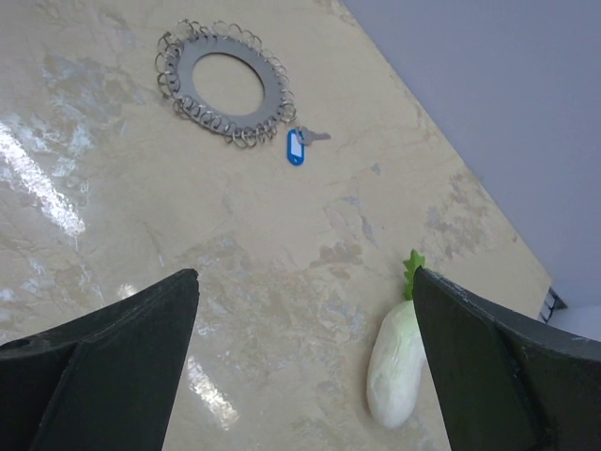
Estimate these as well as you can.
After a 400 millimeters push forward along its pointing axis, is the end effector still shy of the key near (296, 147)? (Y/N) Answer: N
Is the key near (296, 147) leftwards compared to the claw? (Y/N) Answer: Y
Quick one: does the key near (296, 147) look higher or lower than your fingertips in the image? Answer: higher
